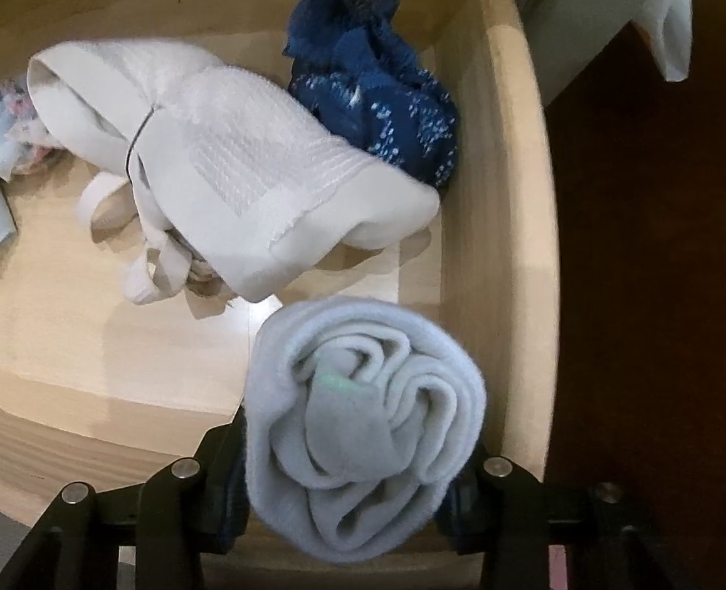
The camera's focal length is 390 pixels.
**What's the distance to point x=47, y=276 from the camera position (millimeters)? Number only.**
169

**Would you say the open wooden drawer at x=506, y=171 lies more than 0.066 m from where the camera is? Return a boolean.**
True

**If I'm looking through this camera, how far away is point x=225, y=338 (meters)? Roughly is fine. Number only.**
0.18

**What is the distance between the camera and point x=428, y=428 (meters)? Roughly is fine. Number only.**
0.07

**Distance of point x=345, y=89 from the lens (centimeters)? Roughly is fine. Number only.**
13

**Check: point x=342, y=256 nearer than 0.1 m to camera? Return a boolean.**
False

